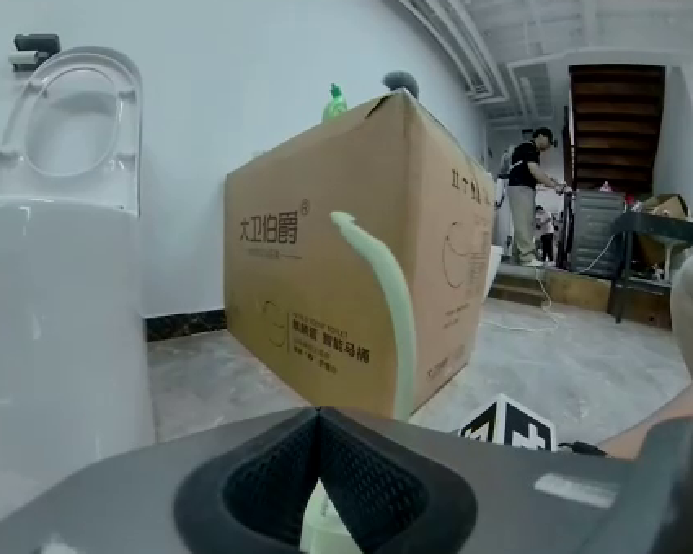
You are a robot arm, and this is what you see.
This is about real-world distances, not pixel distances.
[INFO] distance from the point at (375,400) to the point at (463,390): 0.384 meters.
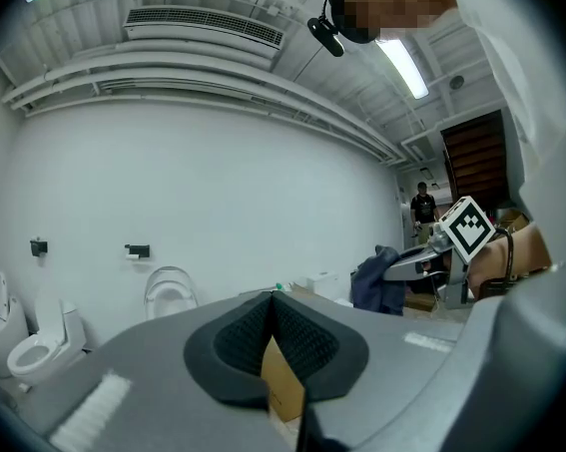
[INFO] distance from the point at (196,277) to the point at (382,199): 3.239 meters.
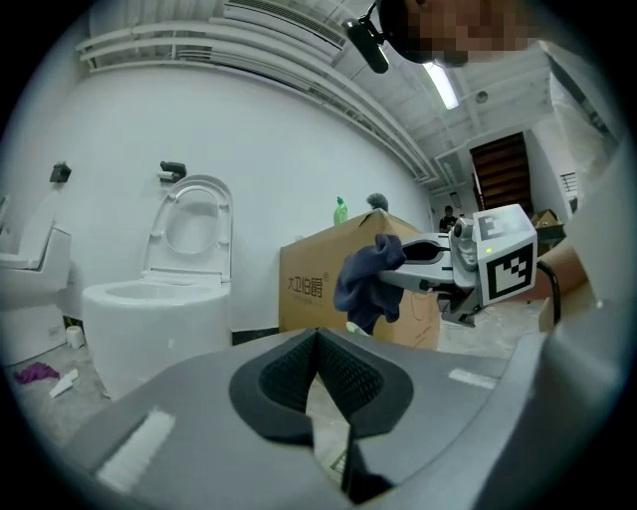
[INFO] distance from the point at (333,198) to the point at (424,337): 1.287 meters.
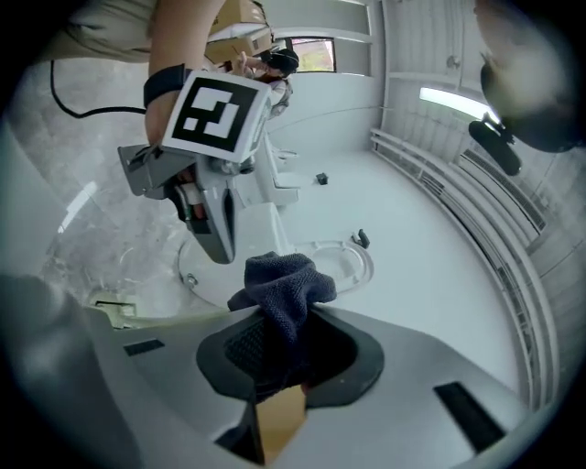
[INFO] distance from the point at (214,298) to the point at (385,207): 1.818 meters.
